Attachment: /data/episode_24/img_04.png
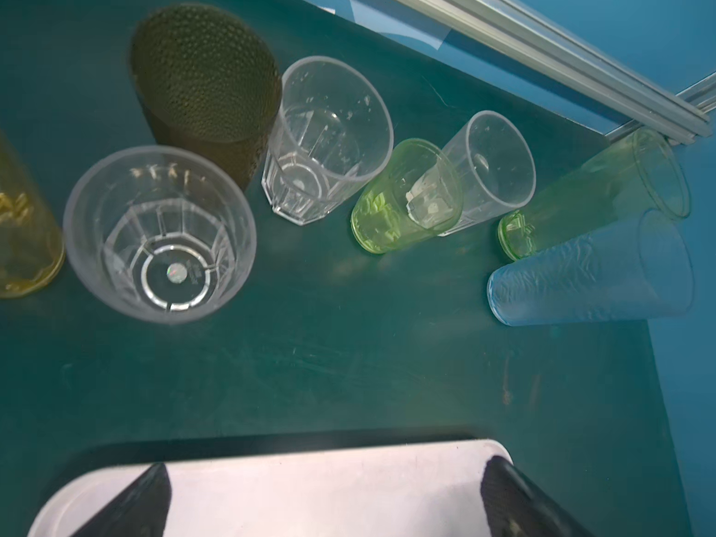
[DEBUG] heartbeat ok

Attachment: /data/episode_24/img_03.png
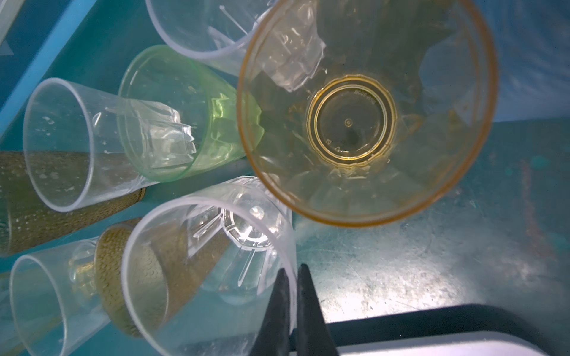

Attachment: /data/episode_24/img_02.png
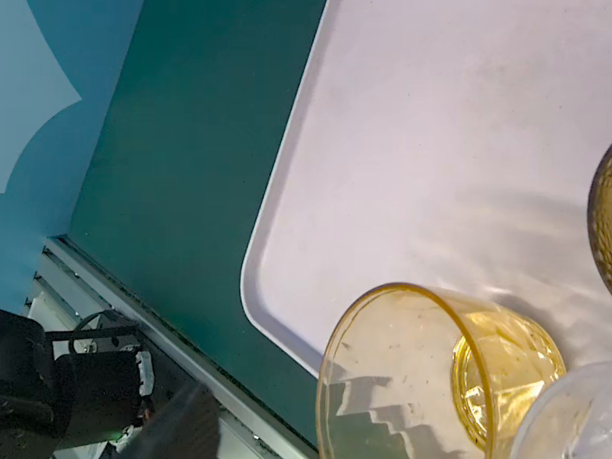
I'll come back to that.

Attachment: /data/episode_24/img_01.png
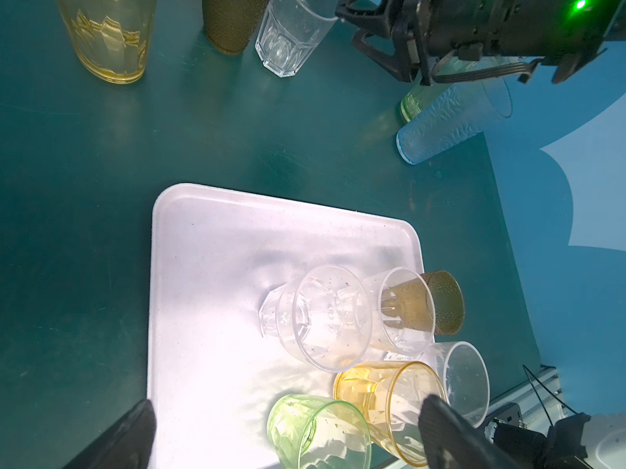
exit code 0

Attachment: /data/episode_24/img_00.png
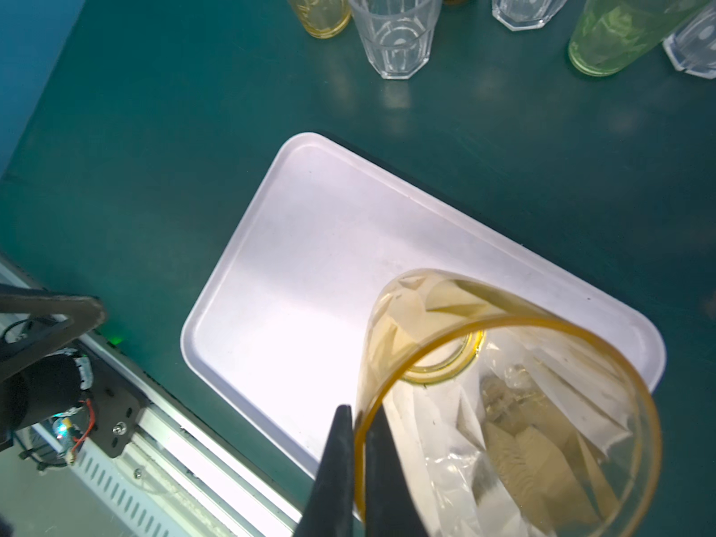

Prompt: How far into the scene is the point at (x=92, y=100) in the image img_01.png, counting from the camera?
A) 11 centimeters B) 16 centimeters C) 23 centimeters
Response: C)

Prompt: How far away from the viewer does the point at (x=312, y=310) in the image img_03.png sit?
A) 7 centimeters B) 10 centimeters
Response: A)

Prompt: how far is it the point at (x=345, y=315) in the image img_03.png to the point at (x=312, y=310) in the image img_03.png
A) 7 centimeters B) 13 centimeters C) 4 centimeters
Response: B)

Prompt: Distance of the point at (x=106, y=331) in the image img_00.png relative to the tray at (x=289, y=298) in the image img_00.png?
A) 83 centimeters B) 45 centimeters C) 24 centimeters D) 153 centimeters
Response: C)

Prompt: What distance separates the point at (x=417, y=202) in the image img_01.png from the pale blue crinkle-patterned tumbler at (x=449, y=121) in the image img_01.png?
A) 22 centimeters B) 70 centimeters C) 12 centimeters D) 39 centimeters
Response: C)

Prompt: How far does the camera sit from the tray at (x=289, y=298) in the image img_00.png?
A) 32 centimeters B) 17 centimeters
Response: A)

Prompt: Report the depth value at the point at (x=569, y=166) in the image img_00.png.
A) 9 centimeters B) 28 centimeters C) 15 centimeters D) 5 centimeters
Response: B)

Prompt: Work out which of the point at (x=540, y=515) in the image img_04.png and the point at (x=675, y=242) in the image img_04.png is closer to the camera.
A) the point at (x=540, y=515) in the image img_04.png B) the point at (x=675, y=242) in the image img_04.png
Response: A)

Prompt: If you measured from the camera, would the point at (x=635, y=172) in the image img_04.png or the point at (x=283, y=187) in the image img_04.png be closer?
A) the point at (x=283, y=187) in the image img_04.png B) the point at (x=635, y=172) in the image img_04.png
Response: A)

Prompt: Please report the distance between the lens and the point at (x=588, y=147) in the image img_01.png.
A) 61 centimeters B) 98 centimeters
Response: A)

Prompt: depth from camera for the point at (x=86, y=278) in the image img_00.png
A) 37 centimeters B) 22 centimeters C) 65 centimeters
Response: A)

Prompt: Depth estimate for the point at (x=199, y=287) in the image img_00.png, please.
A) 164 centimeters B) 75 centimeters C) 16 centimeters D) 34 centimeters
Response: D)

